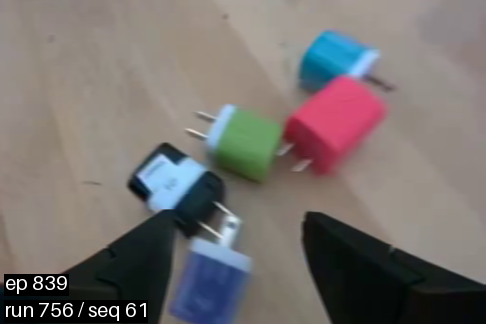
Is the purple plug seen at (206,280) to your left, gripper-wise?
yes
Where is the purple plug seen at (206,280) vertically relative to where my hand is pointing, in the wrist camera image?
down by 3.2 cm
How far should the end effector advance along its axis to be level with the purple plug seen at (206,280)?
0.7 cm
